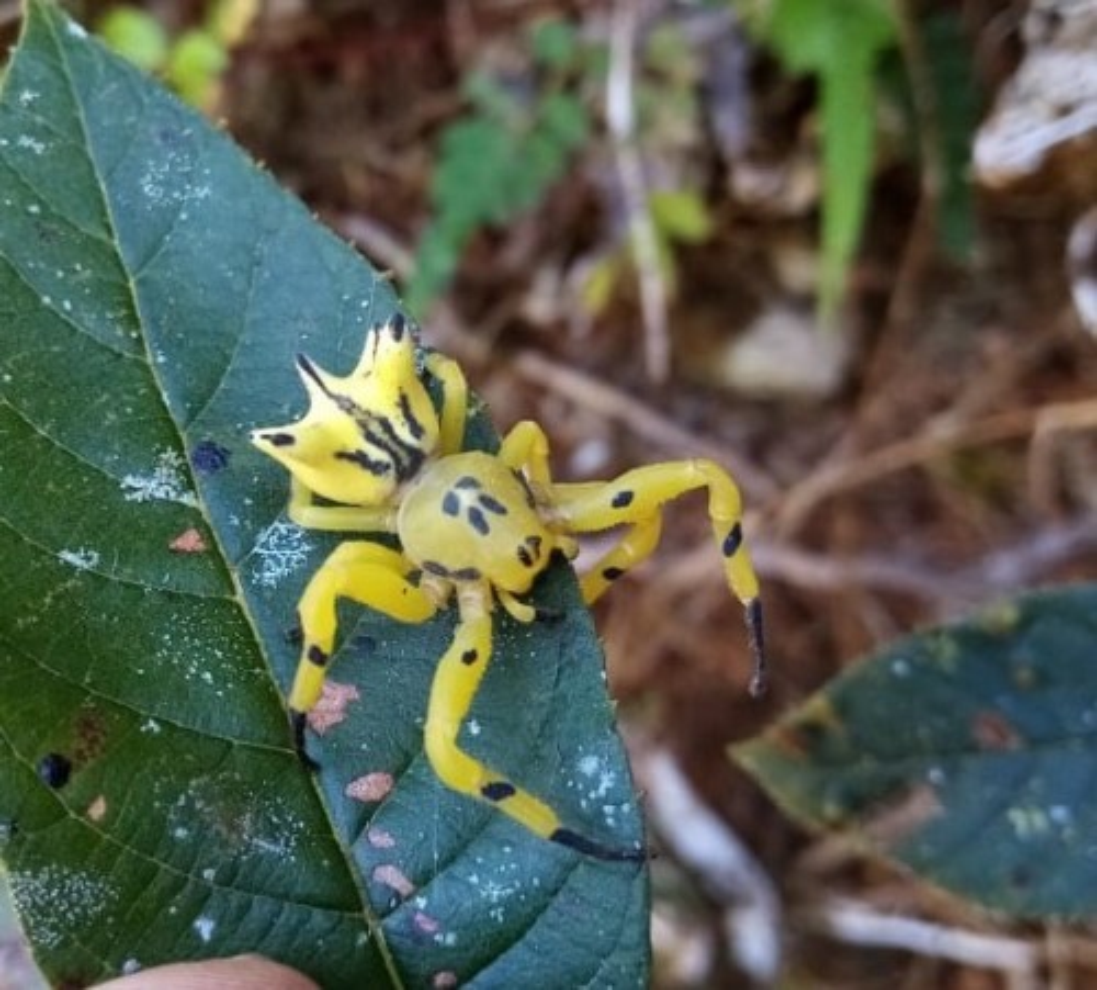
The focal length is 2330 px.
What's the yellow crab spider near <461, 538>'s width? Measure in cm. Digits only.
1.5
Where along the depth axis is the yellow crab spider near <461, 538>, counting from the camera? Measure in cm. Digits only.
8.8
